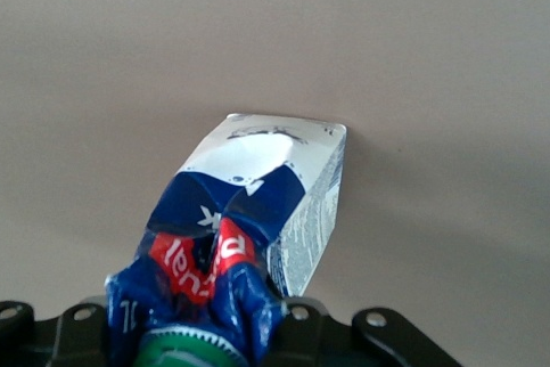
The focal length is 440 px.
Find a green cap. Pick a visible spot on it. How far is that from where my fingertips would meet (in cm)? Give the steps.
Where the fingertips would meet: at (216, 279), depth ~ 16.4 cm
Green cap: at (172, 361), depth ~ 9.8 cm
Ahead = object depth - fingertip depth = 9.8 - 16.4 = -6.6 cm
Right of the fingertips ~ -0.6 cm
Down from the fingertips ~ -0.5 cm
Total distance = sqrt(ahead**2 + right**2 + down**2) = sqrt((-6.6)**2 + (-0.6)**2 + (-0.5)**2) = 6.6 cm
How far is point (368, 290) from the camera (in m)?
0.296
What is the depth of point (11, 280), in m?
0.368
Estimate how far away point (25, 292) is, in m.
0.367
